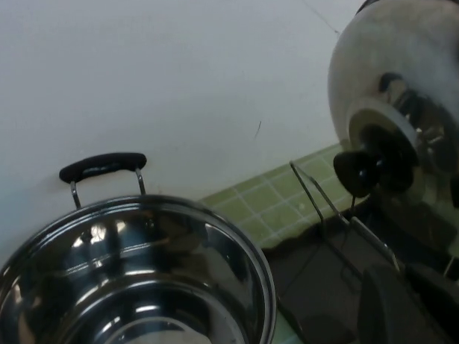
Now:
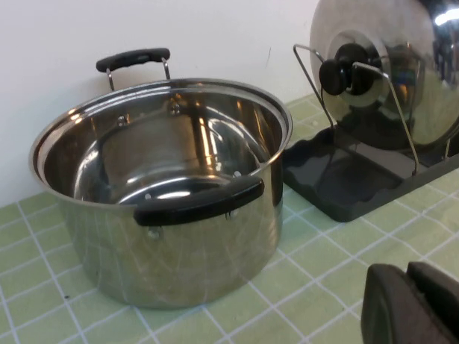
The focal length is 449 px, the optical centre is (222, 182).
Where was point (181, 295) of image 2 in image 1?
out of view
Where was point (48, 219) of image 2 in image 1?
hidden
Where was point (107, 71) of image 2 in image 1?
[71, 184]
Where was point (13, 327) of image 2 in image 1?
out of view
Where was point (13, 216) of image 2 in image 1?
out of view
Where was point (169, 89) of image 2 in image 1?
[141, 205]
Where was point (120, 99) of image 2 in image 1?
[85, 218]
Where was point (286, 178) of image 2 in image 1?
hidden
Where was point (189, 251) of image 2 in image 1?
out of view
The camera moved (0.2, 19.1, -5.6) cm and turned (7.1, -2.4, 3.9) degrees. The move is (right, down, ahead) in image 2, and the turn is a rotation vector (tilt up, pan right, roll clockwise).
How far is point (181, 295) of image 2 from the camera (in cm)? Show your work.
In image 1: out of view, so can't triangulate
Depth ≈ 39.7 cm
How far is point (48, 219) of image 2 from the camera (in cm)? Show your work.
In image 1: hidden, so can't triangulate
Depth ≈ 55.0 cm
